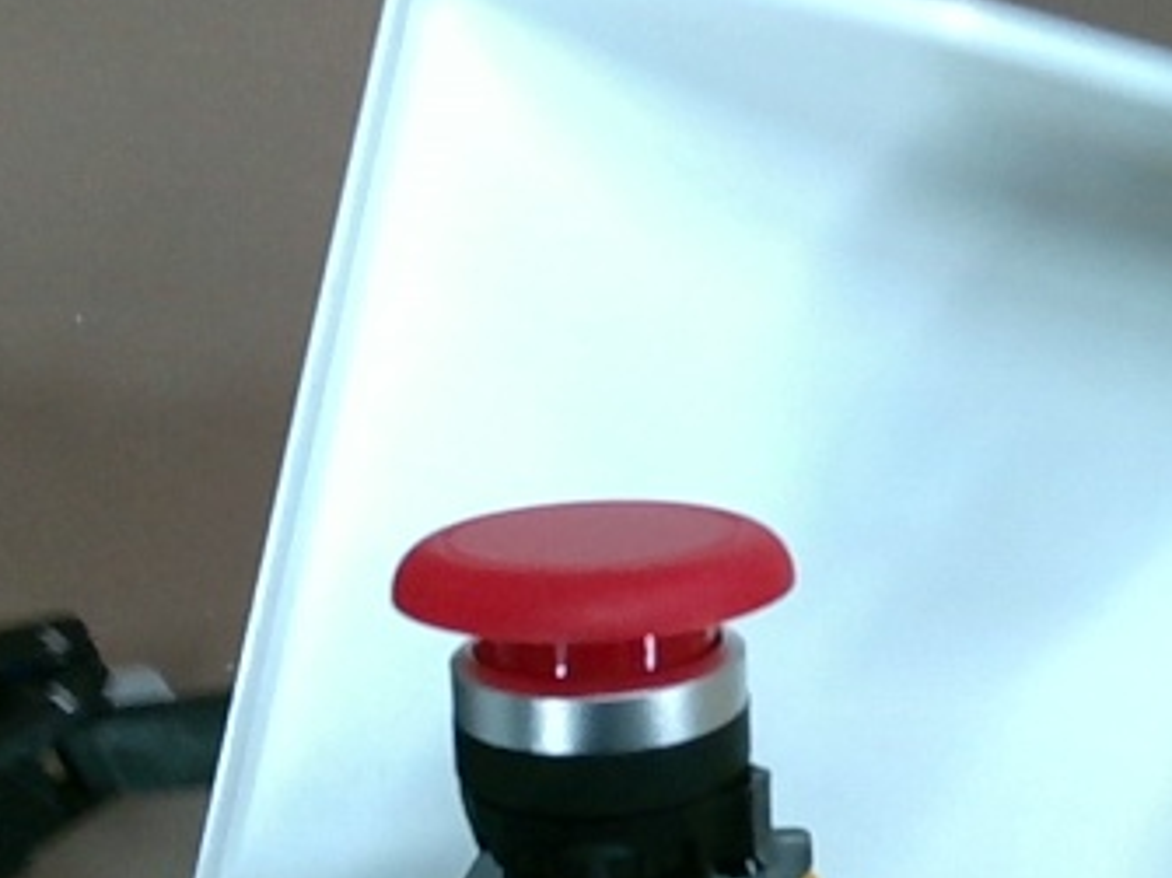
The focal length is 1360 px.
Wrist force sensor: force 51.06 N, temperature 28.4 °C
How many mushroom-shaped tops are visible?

There is one.

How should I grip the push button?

By its black base, without pressing the top.

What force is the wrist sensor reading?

51.06 N

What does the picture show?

A red push button with a silver collar and black base stands in front of a glossy white tray-like surface, with a brown surface and dark objects at the left.

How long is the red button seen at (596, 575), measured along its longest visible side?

0.037 m

